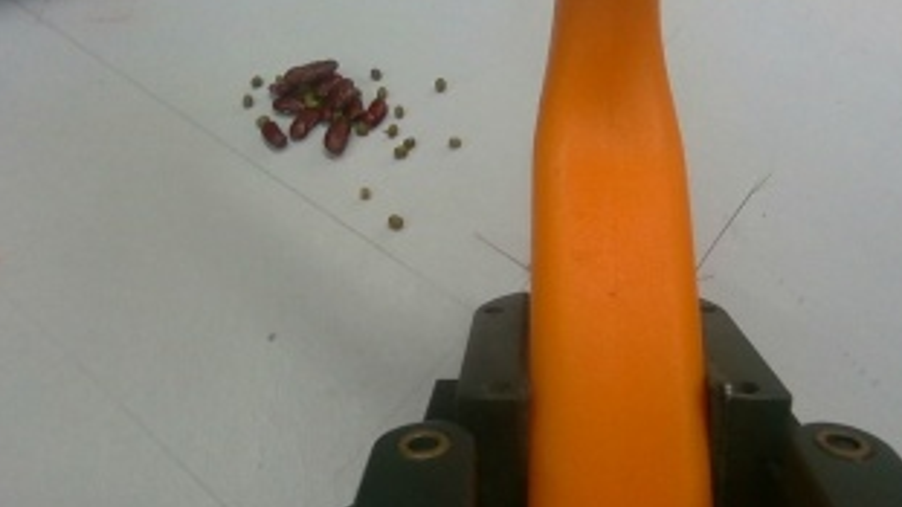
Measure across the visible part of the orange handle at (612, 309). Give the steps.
Physical span ≈ 2.3 cm
Endpoints: (532, 309), (697, 309)
Span in the image = 697 − 532 = 165 px
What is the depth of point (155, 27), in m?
0.289
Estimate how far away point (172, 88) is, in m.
0.268
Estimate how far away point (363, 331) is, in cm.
20.7
